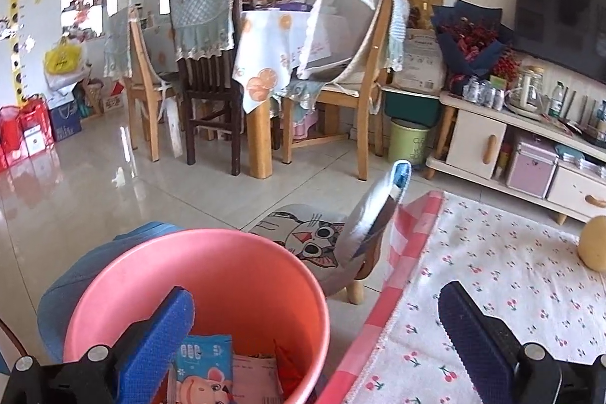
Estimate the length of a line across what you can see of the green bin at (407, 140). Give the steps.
Physical span ≈ 20.4 cm
Edges: (388, 141), (426, 147)
Apparent span = √((426 - 388)² + (147 - 141)²) = 38 px
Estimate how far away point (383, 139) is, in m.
1.680
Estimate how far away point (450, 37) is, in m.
1.155
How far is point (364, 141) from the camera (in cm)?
137.7
